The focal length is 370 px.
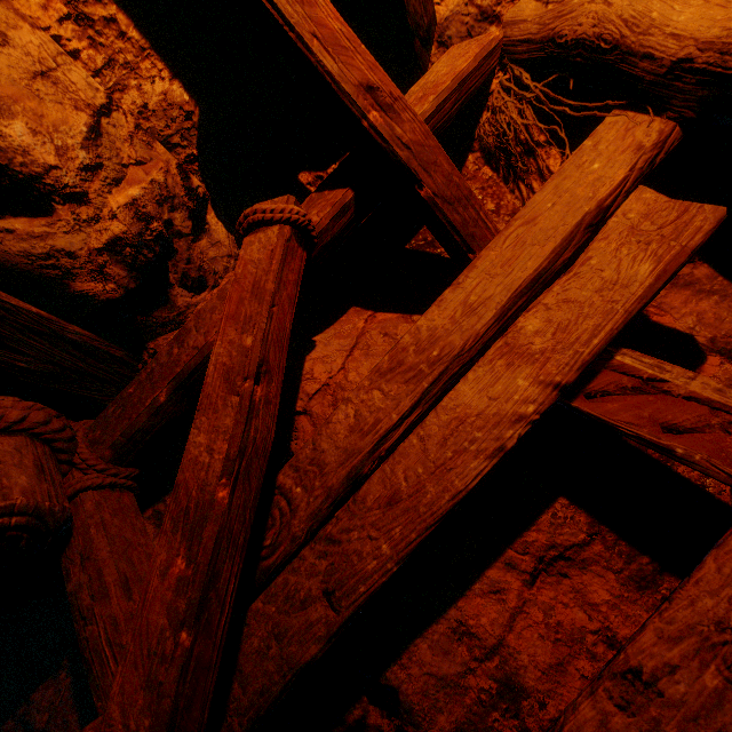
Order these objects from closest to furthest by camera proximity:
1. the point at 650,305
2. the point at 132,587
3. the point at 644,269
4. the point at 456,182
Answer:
the point at 644,269 < the point at 132,587 < the point at 456,182 < the point at 650,305

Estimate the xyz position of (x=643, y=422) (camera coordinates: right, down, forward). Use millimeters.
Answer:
(776, 158, 1023)

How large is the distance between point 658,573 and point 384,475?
3.04 ft

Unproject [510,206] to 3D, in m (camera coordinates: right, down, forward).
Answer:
(0.69, -0.76, 1.74)

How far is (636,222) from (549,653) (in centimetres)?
139

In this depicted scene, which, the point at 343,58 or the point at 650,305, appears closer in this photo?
the point at 343,58

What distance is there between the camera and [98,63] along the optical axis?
126 centimetres

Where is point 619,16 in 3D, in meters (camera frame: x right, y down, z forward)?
(0.83, -1.14, 1.19)

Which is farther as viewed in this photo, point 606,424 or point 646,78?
point 646,78

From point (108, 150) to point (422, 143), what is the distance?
1103 mm

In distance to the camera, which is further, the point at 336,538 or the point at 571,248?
the point at 571,248

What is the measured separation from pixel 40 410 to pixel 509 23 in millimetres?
2309

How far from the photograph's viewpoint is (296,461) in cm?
129

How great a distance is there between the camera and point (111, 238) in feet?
4.42

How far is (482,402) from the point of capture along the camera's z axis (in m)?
1.12

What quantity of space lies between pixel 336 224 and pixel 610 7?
3.73ft

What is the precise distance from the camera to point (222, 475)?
973 millimetres

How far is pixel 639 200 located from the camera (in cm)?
117

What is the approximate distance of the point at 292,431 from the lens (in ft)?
5.26

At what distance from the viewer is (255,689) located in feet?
3.48

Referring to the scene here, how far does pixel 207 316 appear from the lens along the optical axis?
1459mm

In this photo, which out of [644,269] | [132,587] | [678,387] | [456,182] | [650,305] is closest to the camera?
[678,387]

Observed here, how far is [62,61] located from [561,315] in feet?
5.87
